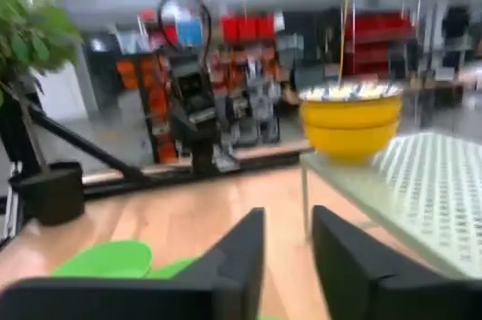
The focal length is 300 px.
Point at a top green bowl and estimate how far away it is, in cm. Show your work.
Position in the image: (117, 258)
Endpoints: (68, 259), (151, 259)
Size in pixels = 151 - 68 = 83 px
True size ≈ 10.8 cm
Distance from the camera = focal length × true size / size in pixels = 300 × 10.8 / 83 = 39.0 cm
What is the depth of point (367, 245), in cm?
7.4
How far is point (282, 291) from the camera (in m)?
0.359
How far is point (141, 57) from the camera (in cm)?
257.5
